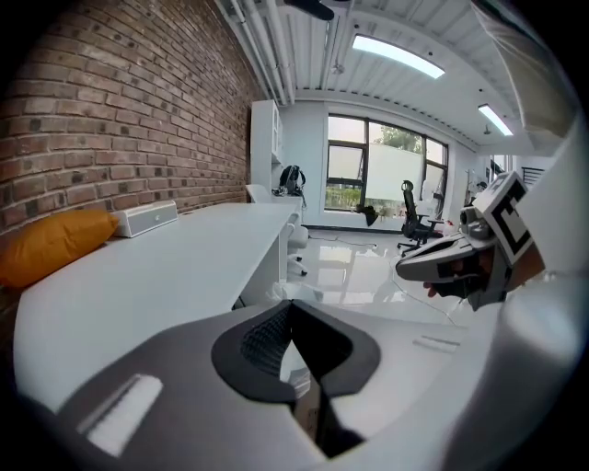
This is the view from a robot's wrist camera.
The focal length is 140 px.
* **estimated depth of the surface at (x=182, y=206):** 68 cm
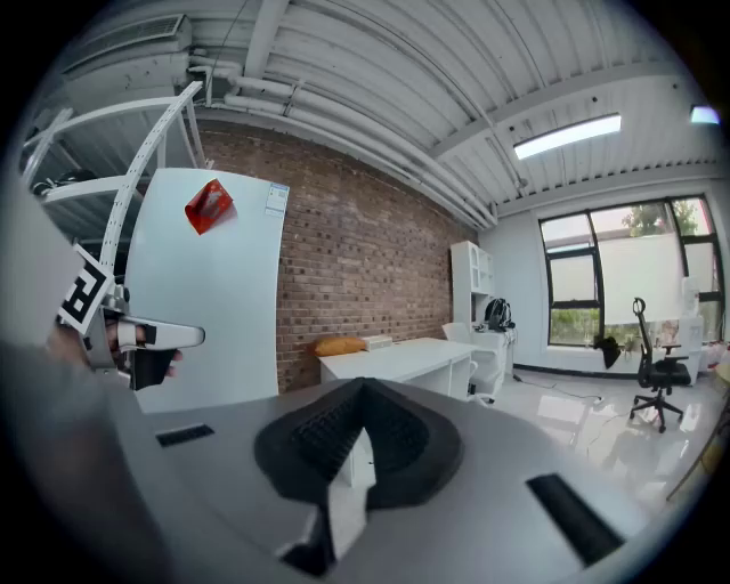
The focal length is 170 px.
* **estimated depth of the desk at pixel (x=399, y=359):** 105 cm
